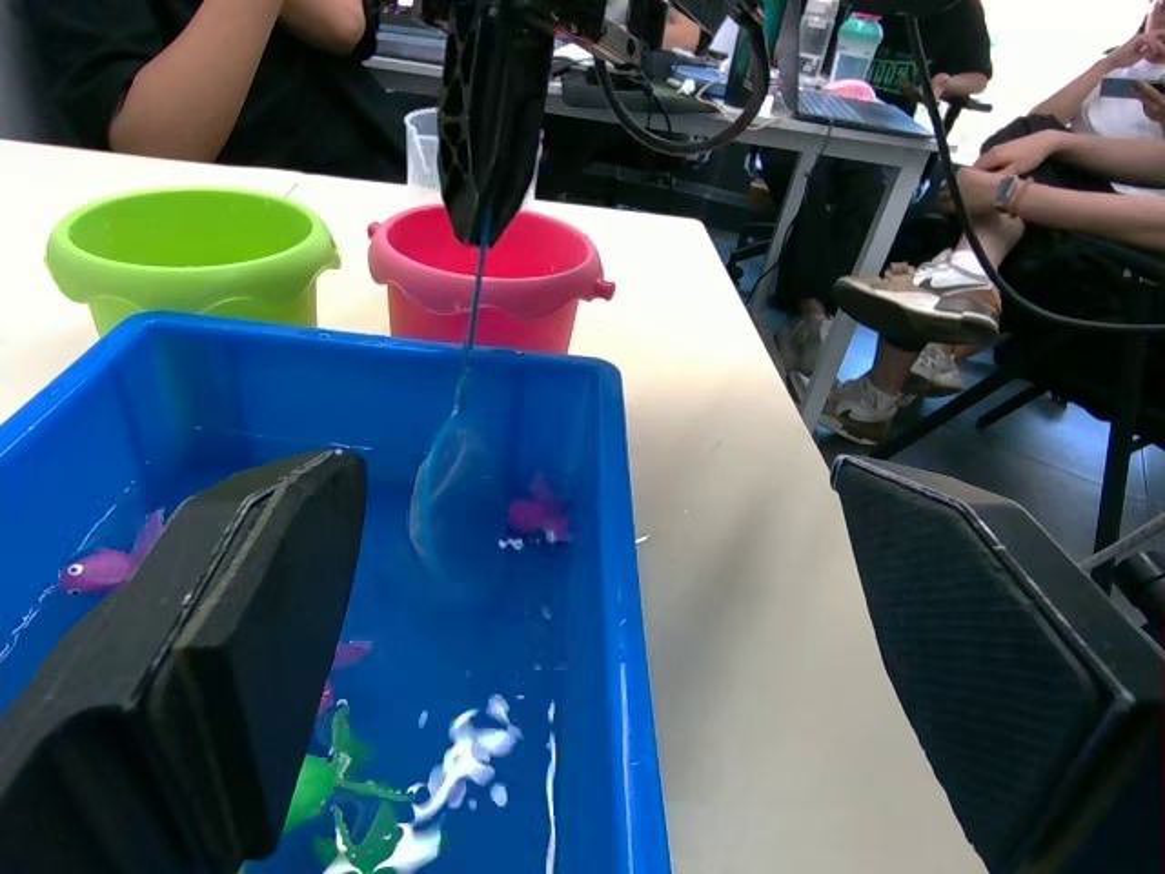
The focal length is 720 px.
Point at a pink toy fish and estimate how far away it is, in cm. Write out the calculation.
Position in the image: (539, 514)
Opposite edges: (525, 535), (560, 500)
Apparent span = sqrt((560 - 525)**2 + (535 - 500)**2) = 49 px
Real span ~ 2.1 cm
Depth = focal length * real span / apparent span = 720 * 2.1 / 49 = 30.9 cm
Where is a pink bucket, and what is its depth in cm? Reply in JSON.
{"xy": [426, 310], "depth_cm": 31.5}
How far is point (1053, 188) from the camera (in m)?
1.00
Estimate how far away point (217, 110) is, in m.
0.80
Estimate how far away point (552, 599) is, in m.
0.27
